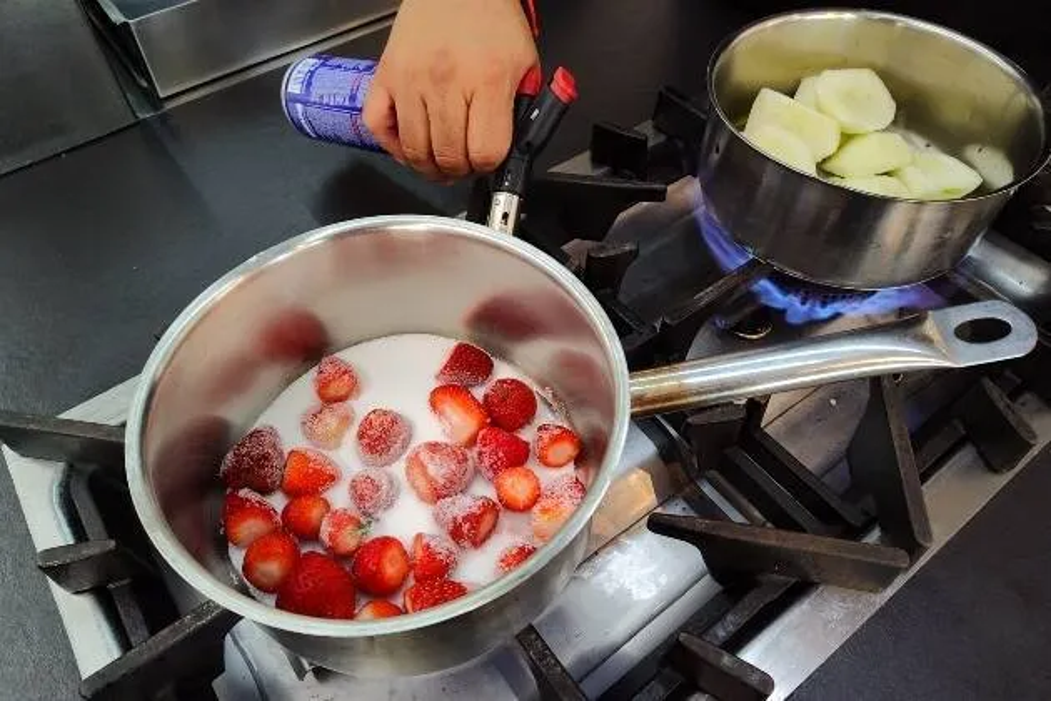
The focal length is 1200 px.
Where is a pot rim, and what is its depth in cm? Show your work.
Pixel: (396, 621)
Edge pixels: (140, 516), (616, 341)
Size in pixels = sqrt((616 - 140)^2 + (516 - 341)^2) = 507 px
Physical size: about 19.5 cm
Depth = focal length * physical size / size in pixels = 1200 * 19.5 / 507 = 46.2 cm
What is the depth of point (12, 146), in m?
0.750
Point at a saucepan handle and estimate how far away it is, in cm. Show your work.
Pixel: (841, 358)
Edge pixels: (631, 394), (1031, 324)
Size in pixels = sqrt((1031 - 631)^2 + (394 - 324)^2) = 406 px
Physical size: about 18.1 cm
Depth = focal length * physical size / size in pixels = 1200 * 18.1 / 406 = 53.5 cm
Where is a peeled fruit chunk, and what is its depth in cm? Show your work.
Pixel: (794, 122)
Edge pixels: (753, 102), (838, 142)
Size in pixels = sqrt((838 - 753)^2 + (142 - 102)^2) = 94 px
Physical size: about 5.2 cm
Depth = focal length * physical size / size in pixels = 1200 * 5.2 / 94 = 66.4 cm
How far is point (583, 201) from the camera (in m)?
0.675
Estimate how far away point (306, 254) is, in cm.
55.8
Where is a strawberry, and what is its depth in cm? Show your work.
Pixel: (317, 588)
Edge pixels: (281, 585), (354, 593)
Size in pixels = sqrt((354 - 281)^2 + (593 - 585)^2) = 73 px
Physical size: about 3.2 cm
Depth = focal length * physical size / size in pixels = 1200 * 3.2 / 73 = 52.6 cm
